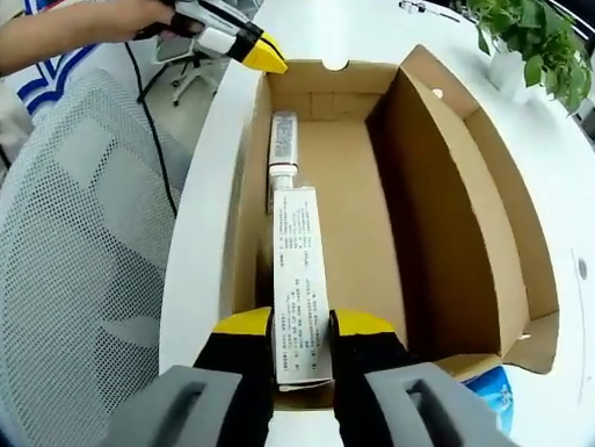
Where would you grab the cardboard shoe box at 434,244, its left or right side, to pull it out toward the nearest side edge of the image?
right
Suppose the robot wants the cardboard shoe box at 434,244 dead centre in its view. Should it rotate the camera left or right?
right
